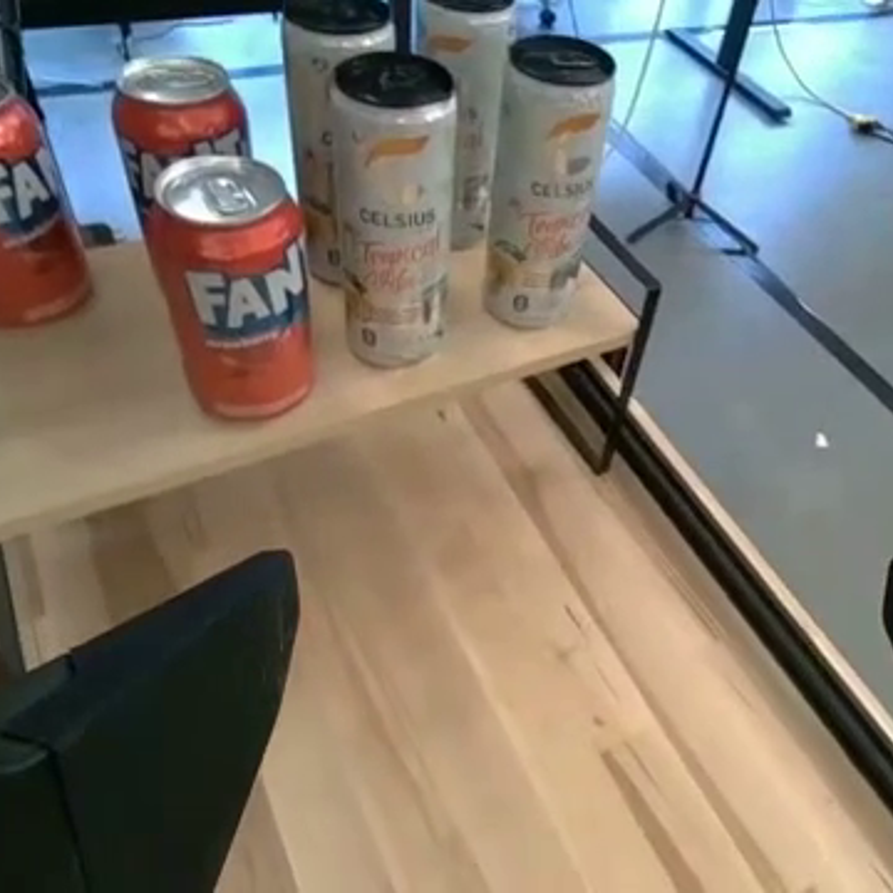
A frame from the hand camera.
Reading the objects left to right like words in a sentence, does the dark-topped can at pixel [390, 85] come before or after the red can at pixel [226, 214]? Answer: after
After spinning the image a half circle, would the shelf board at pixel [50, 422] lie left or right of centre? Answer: right
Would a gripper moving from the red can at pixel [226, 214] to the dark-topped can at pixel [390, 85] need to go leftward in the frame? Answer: no
